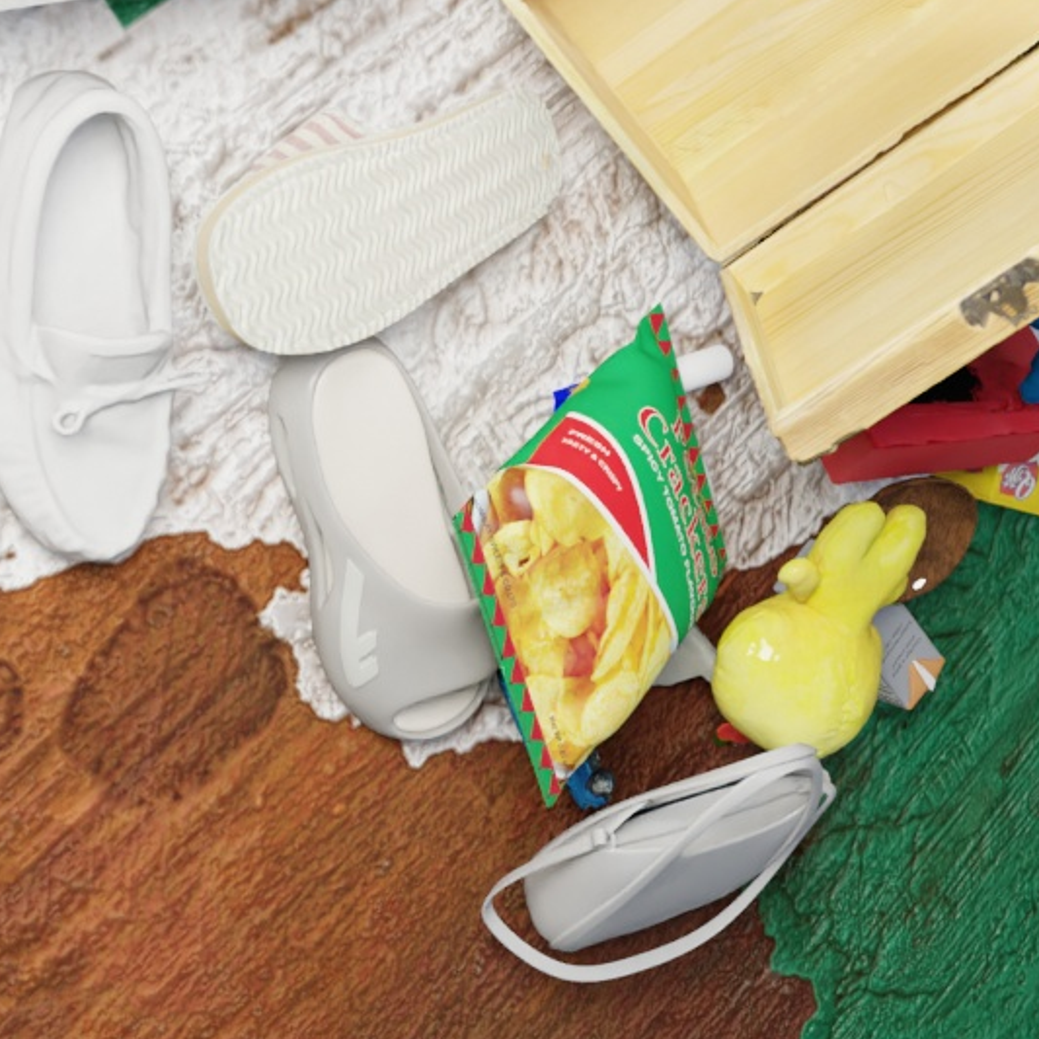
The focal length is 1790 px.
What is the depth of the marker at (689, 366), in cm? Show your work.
Edge pixels: (557, 403), (733, 354)
Physical size across the view ≈ 11.8 cm
Size in the image = sqrt((733 - 557)^2 + (403 - 354)^2) = 183 px
Depth = focal length * physical size / size in the image = 1790 * 11.8 / 183 = 115.4 cm
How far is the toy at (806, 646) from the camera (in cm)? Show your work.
Edge pixels: (848, 505), (775, 749)
Physical size across the view ≈ 16.9 cm
Size in the image = sqrt((848 - 775)^2 + (749 - 505)^2) = 255 px
Depth = focal length * physical size / size in the image = 1790 * 16.9 / 255 = 118.6 cm
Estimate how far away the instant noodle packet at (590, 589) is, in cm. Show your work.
Edge pixels: (724, 350), (516, 726)
Physical size across the view ≈ 25.7 cm
Size in the image = sqrt((724 - 516)^2 + (726 - 350)^2) = 430 px
Depth = focal length * physical size / size in the image = 1790 * 25.7 / 430 = 107.0 cm
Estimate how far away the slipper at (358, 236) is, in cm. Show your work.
Edge pixels: (199, 288), (560, 169)
Physical size across the view ≈ 21.0 cm
Size in the image = sqrt((560 - 199)^2 + (288 - 169)^2) = 380 px
Depth = focal length * physical size / size in the image = 1790 * 21.0 / 380 = 98.9 cm
